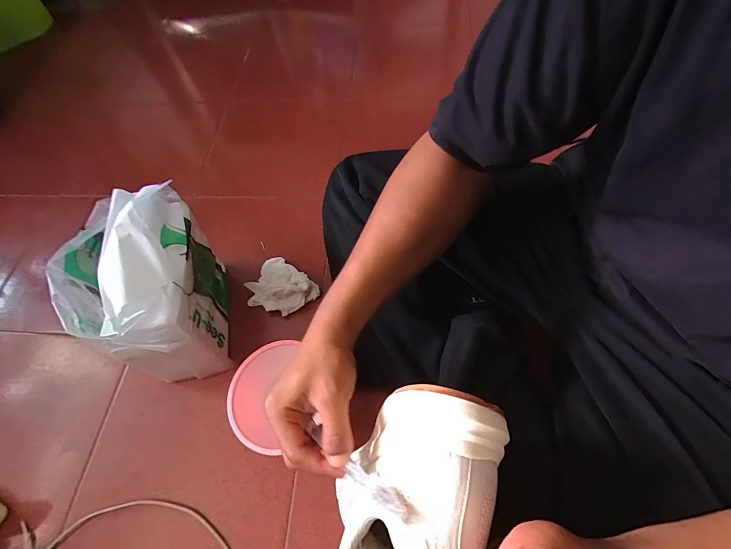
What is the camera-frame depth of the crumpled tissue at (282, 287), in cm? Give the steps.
Opposite edges: (292, 264), (250, 307)
True size parallel to the image plane ≈ 9.9 cm
Apparent size = √((292 - 250)² + (307 - 264)²) = 60 px
Focal length ≈ 350 px
Distance = focal length × true size / apparent size = 350 × 9.9 / 60 = 57.8 cm
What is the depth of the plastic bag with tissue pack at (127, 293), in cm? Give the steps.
Opposite edges: (168, 180), (168, 382)
True size parallel to the image plane ≈ 28.3 cm
Apparent size = 382 - 180 = 202 px
Distance = focal length × true size / apparent size = 350 × 28.3 / 202 = 49.0 cm
